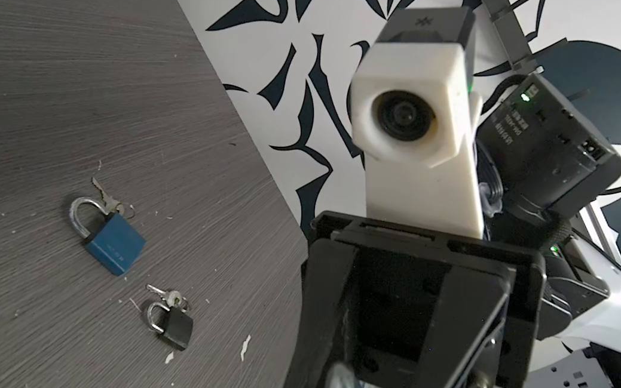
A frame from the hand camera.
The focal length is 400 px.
Is the spot at (x=132, y=71) located more distant from the camera compared to the spot at (x=317, y=169)?
No.
In this image, is the spot at (x=76, y=353) over 170 millimeters away from the camera?
Yes.
In this photo, does the spot at (x=86, y=200) lie less than 900 millimeters from the point the shot was taken from?
Yes.
What depth would a depth sensor at the camera report for the spot at (x=389, y=160), in millimetres? Roughly is fine.
Around 133 millimeters.
Judge whether the spot at (x=345, y=385) lies more than 64 millimeters away from the camera.
Yes.
Can you tell how far the spot at (x=568, y=379) is from the camera, in millimetres? Roughly is fine.
396 millimeters from the camera.
